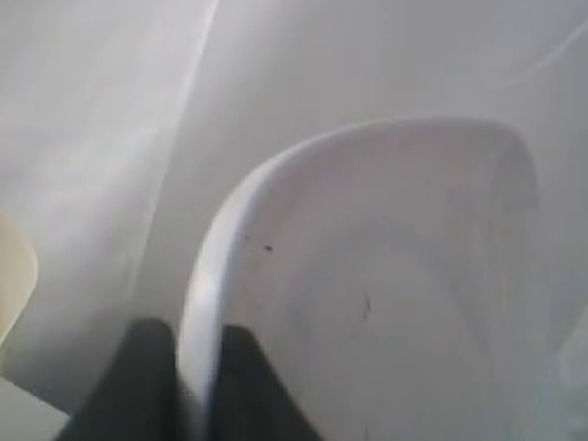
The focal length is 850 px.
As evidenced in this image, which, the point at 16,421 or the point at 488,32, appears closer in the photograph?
the point at 488,32

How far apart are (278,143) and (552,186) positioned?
143 millimetres

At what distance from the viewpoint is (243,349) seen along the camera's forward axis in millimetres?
108

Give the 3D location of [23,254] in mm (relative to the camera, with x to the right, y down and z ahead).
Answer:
(-137, 18, 425)

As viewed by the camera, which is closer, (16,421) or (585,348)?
(585,348)

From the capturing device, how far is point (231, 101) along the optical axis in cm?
48.1

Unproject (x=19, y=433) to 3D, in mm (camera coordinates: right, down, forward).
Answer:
(-174, 135, 542)

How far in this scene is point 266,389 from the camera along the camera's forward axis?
0.319ft

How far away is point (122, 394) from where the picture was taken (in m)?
0.095

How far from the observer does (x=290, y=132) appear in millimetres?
477

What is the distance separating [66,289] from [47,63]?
6.14 inches

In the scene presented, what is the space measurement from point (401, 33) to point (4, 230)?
22.8 cm

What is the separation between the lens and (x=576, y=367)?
0.482m

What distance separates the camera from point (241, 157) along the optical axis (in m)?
0.492

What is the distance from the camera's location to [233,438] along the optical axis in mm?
87

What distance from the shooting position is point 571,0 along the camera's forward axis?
407mm

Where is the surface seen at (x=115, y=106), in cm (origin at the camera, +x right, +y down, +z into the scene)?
(-10.8, -6.9, 50.6)

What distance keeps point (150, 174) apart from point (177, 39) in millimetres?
88

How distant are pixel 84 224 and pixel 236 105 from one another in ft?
0.463

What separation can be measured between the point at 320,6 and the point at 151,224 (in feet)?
0.579
